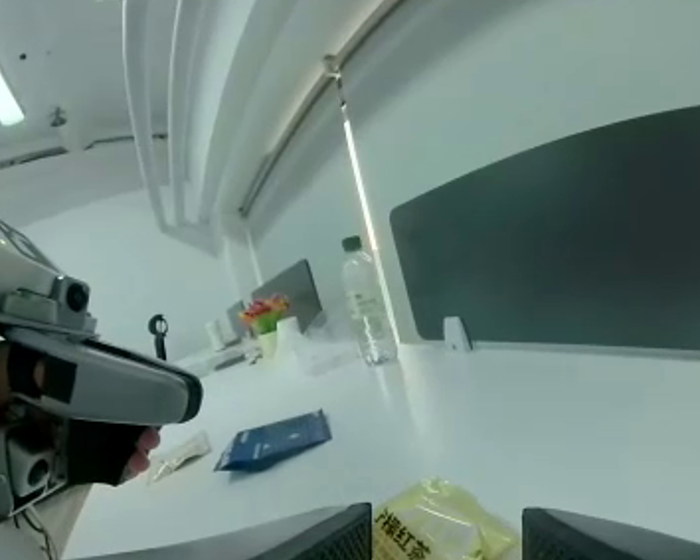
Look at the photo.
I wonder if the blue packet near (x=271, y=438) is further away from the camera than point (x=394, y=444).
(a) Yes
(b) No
a

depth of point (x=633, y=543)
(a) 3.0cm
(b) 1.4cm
a

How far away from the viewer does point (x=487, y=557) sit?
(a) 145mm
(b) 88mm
b

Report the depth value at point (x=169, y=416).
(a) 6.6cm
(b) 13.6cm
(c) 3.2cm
b

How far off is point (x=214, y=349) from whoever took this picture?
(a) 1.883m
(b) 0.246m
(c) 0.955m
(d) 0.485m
a

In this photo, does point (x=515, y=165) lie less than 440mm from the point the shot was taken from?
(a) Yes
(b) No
a

